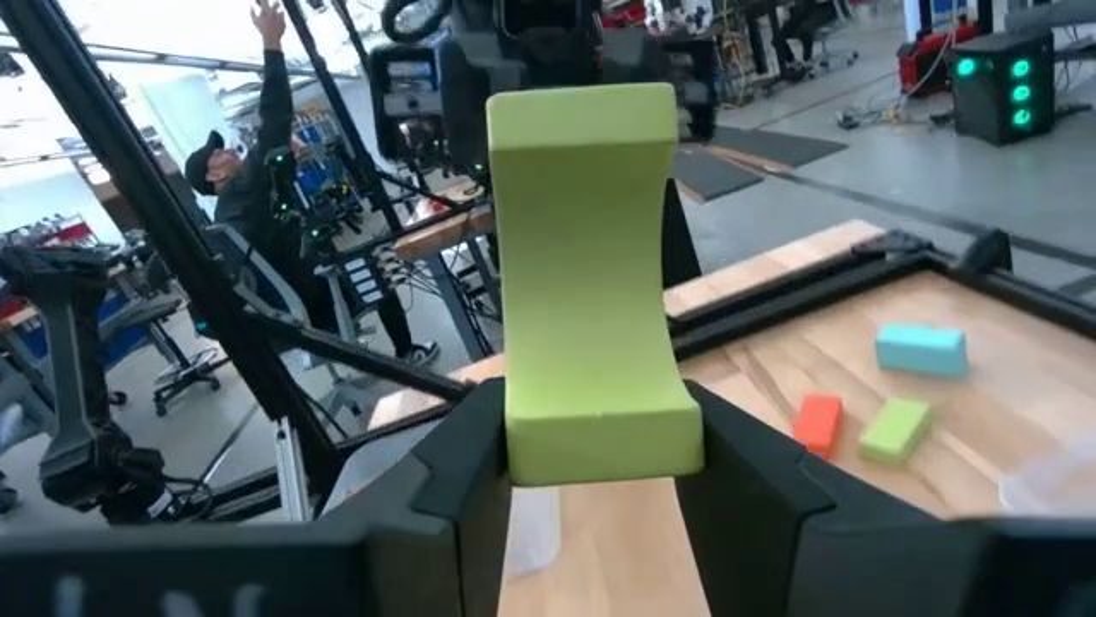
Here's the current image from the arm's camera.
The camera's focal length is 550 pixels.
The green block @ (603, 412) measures 28 mm across.
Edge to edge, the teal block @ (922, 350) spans 40 mm.
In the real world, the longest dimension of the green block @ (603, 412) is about 63 mm.
